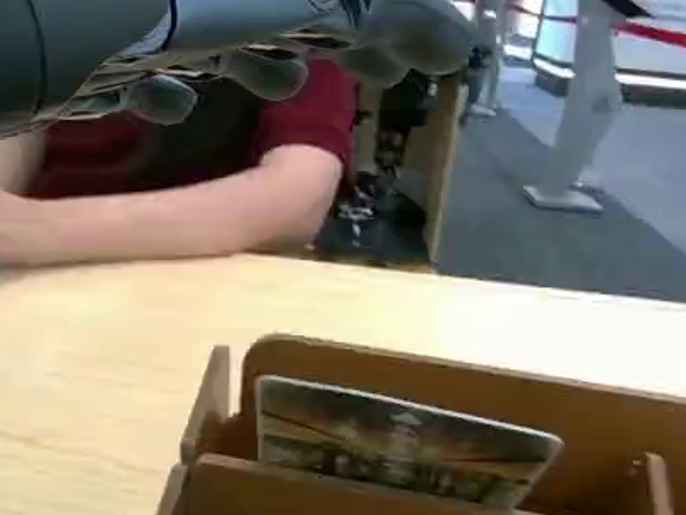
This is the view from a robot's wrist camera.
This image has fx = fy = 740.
farthest of the point at (x=301, y=356) and the point at (x=231, y=223)	the point at (x=231, y=223)
camera-to-point at (x=29, y=221) distance	50.0 cm
depth to the point at (x=247, y=192)	58.3 cm
which farther the point at (x=165, y=211) vs the point at (x=271, y=423)	the point at (x=165, y=211)
distance the point at (x=165, y=211) to the point at (x=231, y=223)	5.4 cm
